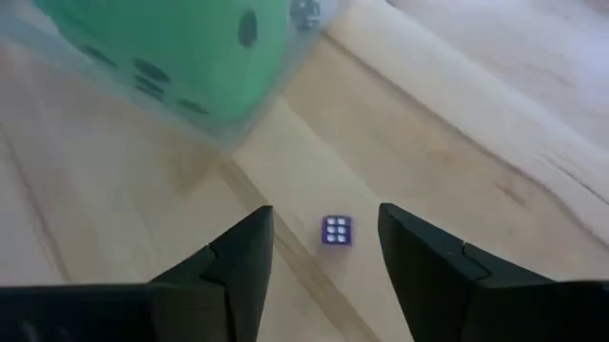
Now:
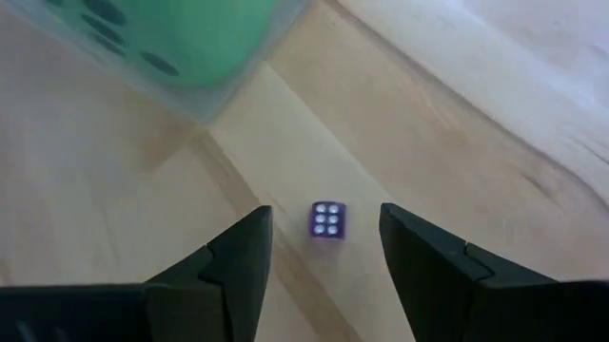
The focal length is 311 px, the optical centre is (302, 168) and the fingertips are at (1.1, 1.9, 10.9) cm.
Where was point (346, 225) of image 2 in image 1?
[353, 234]
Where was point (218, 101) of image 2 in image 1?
[240, 132]
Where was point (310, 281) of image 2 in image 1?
[325, 282]
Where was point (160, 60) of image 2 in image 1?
[193, 104]
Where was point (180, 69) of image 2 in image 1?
[209, 109]
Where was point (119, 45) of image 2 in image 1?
[160, 94]
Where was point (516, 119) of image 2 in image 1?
[493, 139]
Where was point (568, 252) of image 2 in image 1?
[541, 252]
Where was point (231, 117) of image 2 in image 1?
[252, 146]
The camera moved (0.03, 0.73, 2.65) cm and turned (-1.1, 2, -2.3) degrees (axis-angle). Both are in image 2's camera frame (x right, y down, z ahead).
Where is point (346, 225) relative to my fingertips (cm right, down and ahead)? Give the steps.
In image 1: (353, 234)
Lens distortion: small
Without the rotation = (353, 234) rotated by (1.1, -2, 2.3) degrees = (339, 229)
Shift in x = 339 - 346 = -7 px, too small to triangulate
Depth by eye ≈ 12.8 cm
Right of the camera = (x - centre x) × depth / focal length = (346 - 302) × 12.8 / 311 = 1.8 cm
Down from the camera = (y - centre y) × depth / focal length = (225 - 168) × 12.8 / 311 = 2.3 cm
Offset = (right, down, depth) - fingertips = (1.8, 2.3, 12.8) - (1.1, 1.9, 10.9) = (0.7, 0.4, 1.9) cm
Between the fingers? no
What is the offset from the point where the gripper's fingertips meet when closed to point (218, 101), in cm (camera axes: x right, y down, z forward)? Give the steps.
In image 1: (240, 132)
Lens distortion: small
Without the rotation = (240, 132) rotated by (1.1, -2, 2.3) degrees = (230, 123)
Shift in y = 123 - 101 = 22 px
Pixels from centre = 123 - 168 = -45 px
Depth = (focal length × move down - pixels from centre × move ahead) / shift = (311 × 0.73 - (-45) × 2.65) / 22 = (227.03 - (-119.25)) / 22 = 346.28 / 22 = 15.7 cm
Right of the camera = (x - centre x) × depth / focal length = (218 - 302) × 15.7 / 311 = -4.2 cm
Down from the camera = (y - centre y) × depth / focal length = (101 - 168) × 15.7 / 311 = -3.4 cm
Offset = (right, down, depth) - fingertips = (-4.2, -3.4, 15.7) - (1.1, 1.9, 10.9) = (-5.3, -5.3, 4.8) cm
Between the fingers? no
